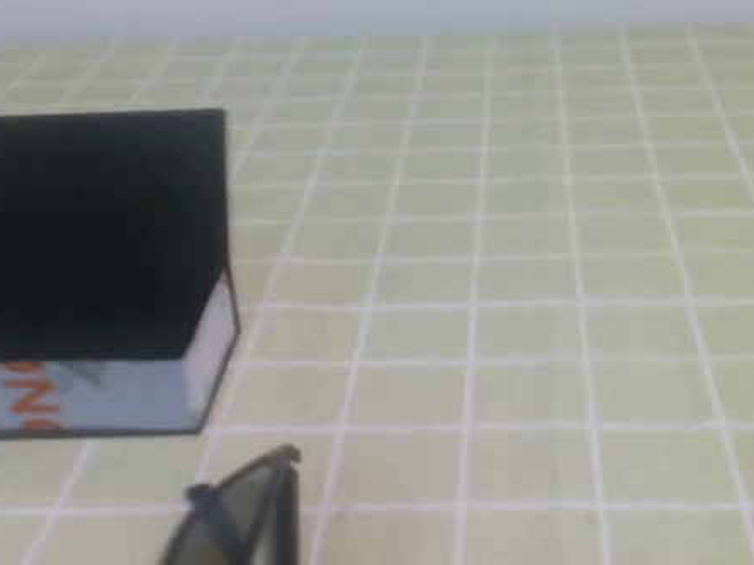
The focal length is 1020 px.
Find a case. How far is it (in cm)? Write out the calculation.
Position in the image: (77, 243)
Edges: (74, 114), (82, 434)
Size in the image = √((82 − 74)² + (434 − 114)²) = 320 px
Actual size ≈ 13.1 cm
Distance from the camera = focal length × actual size ÷ size in the image = 1020 × 13.1 ÷ 320 = 41.8 cm
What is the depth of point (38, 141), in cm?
42.8
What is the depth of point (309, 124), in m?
0.63
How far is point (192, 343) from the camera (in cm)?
38.9
